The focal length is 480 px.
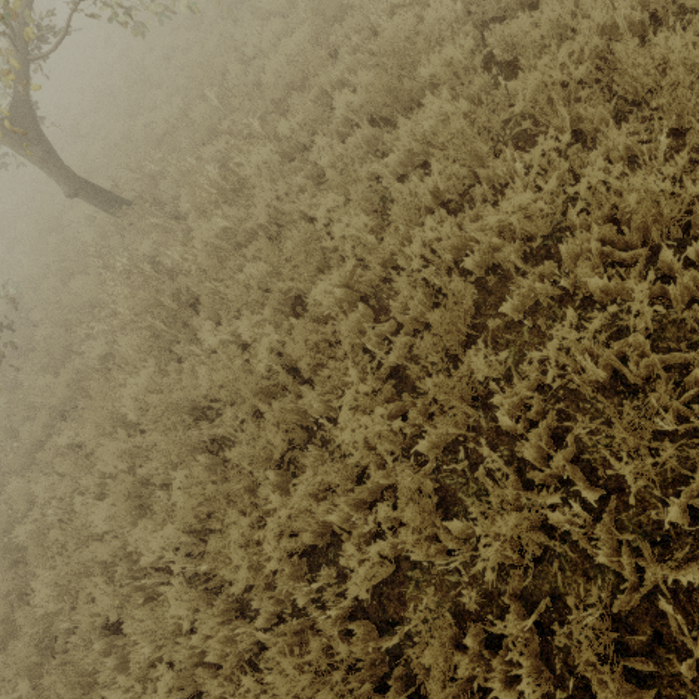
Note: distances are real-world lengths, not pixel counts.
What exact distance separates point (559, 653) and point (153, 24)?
16842 millimetres

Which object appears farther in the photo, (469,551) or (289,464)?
(289,464)

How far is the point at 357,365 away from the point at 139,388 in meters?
3.42

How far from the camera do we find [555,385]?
3.39 metres

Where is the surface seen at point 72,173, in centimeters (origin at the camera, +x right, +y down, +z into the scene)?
(-476, -307, 833)

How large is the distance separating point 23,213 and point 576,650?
694 inches

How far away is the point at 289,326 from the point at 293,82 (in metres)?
4.20

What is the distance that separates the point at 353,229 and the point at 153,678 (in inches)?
194

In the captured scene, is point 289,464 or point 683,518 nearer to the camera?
point 683,518

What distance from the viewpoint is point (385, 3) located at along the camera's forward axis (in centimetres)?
634

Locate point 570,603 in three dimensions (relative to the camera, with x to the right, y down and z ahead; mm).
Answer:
(1297, 1468, 2812)

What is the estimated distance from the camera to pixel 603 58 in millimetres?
4277

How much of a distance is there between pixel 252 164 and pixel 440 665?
6.19 meters

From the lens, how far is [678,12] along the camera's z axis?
392 centimetres

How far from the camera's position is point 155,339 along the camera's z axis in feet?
25.1

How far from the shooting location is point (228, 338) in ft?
20.1

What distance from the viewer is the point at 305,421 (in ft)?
16.7

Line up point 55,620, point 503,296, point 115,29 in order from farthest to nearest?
point 115,29 → point 55,620 → point 503,296

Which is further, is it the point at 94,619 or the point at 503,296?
the point at 94,619

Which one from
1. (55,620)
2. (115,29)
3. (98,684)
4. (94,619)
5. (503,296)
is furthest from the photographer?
(115,29)

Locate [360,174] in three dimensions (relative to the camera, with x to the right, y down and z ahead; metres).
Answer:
(0.15, -2.19, 5.79)

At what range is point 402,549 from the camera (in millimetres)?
4032

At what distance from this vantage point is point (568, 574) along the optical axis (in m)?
3.27
